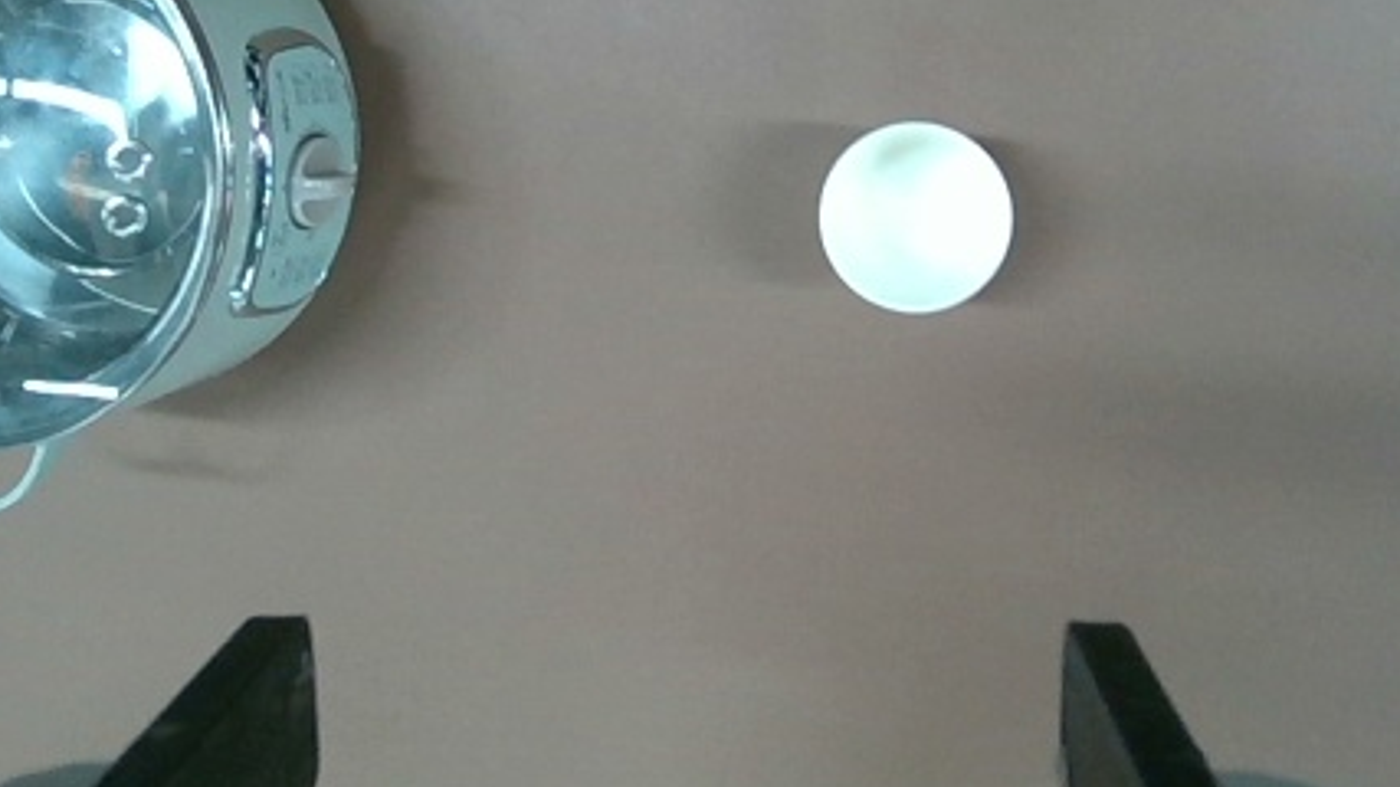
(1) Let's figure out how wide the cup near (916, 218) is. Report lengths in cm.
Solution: About 7.9 cm
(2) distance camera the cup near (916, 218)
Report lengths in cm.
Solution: About 51.2 cm
